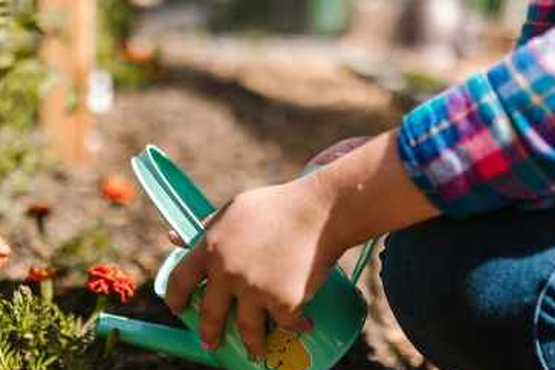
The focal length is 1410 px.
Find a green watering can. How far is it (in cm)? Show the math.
Position in the image: (231, 350)
Edges: (133, 170), (329, 369)
Size in pixels = √((329 − 133)² + (369 − 170)²) = 279 px
Physical size ≈ 16.0 cm
Distance from the camera = focal length × physical size / size in pixels = 1410 × 16.0 / 279 = 80.9 cm
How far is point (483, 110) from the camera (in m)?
0.701
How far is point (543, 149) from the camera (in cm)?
69.4
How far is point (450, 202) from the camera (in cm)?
72.0
